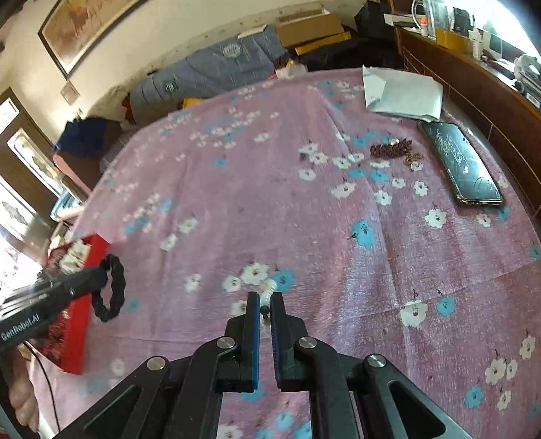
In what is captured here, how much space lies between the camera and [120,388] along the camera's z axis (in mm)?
43

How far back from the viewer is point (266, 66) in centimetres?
119.9

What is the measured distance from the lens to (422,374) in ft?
0.355

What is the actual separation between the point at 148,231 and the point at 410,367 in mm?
352

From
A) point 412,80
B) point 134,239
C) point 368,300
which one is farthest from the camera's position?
point 412,80

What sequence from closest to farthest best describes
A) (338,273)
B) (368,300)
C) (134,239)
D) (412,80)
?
1. (368,300)
2. (338,273)
3. (134,239)
4. (412,80)

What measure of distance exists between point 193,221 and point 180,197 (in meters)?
0.065

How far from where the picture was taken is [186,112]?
56.2 cm

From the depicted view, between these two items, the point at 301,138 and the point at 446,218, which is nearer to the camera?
the point at 446,218

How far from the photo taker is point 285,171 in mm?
276

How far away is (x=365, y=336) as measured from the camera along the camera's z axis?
0.471 ft

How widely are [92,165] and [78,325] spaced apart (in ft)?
5.852

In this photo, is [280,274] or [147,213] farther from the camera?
[147,213]

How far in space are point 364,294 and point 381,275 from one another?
2.3 cm

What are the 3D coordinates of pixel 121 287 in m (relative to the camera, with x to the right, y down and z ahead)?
(-0.106, 0.046, 0.129)

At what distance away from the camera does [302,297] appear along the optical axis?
0.178 metres

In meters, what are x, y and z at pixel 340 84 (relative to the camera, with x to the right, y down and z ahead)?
(0.147, -0.284, 0.391)

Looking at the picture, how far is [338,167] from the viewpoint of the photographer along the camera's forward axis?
0.832ft

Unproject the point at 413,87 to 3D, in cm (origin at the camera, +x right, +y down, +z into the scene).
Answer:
(27.5, -26.1, 30.9)

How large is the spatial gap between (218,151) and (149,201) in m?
0.147

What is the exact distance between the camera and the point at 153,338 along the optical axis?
7.49 inches

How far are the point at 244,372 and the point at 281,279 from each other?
132mm
